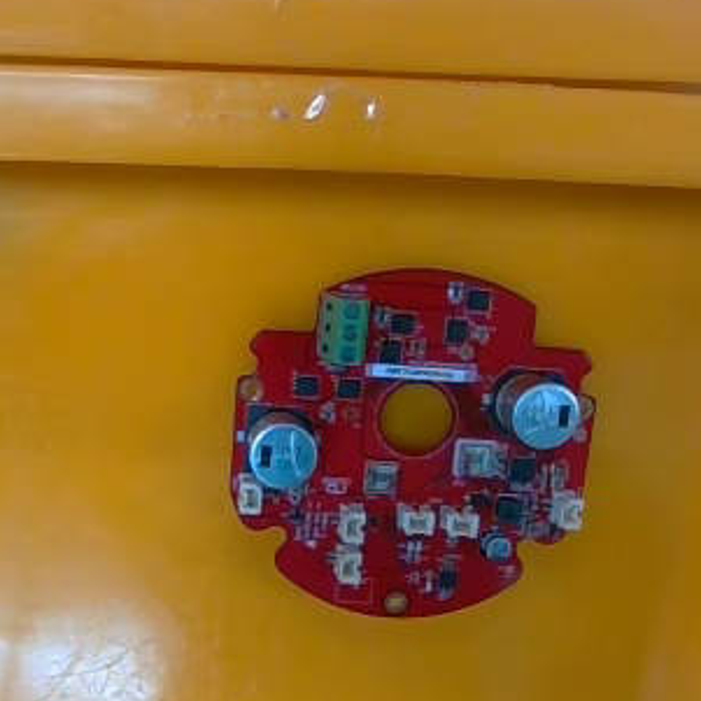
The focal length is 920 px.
[request] check: width of the spare board at (411, 438) < 4 centimeters? Write 1 for yes and 0 for no.
[reply] 0
[request] For the yellow bin at (259, 8) and the spare board at (411, 438), whose distance to the camera is larger?
[reply] the spare board
